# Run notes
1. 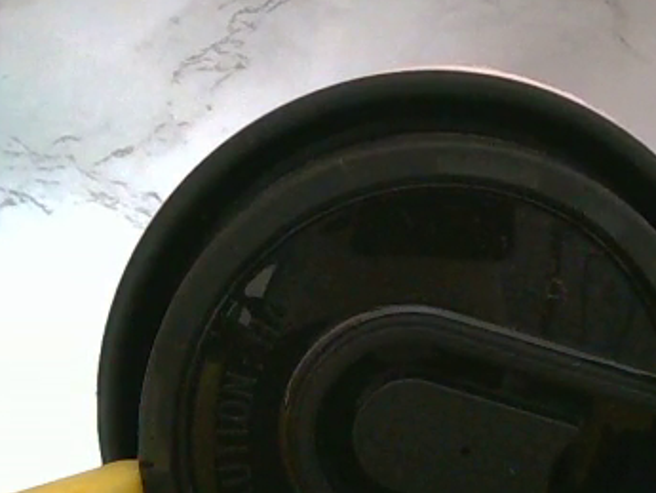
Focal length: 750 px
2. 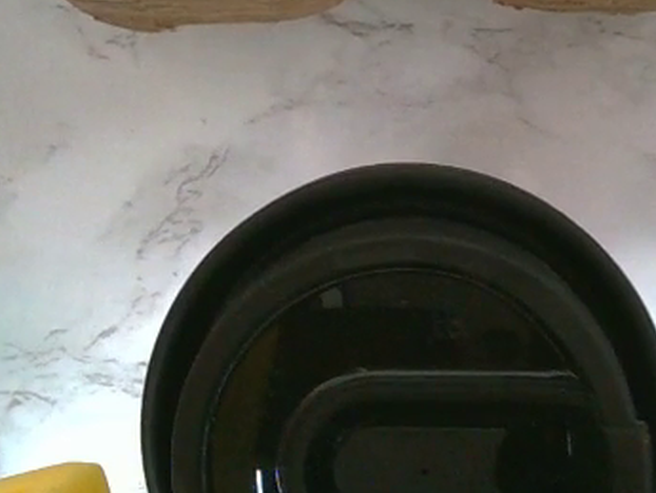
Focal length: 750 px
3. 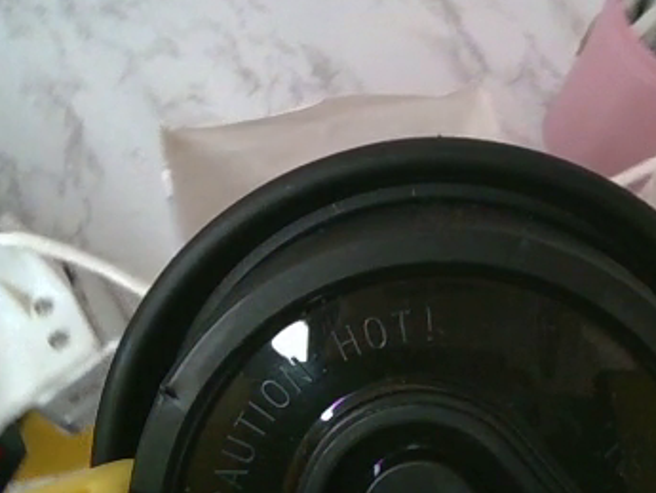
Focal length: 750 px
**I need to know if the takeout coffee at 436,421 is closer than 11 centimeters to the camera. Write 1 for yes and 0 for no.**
1

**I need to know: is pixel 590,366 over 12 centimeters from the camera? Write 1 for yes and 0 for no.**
0

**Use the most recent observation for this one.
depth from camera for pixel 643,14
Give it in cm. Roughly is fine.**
40 centimeters.

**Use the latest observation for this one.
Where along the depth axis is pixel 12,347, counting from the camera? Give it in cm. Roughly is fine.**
It's about 27 centimeters away.

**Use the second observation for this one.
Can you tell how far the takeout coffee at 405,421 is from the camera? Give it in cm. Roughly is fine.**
Roughly 12 centimeters from the viewpoint.

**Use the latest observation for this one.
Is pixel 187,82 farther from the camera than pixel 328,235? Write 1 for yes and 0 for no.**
1

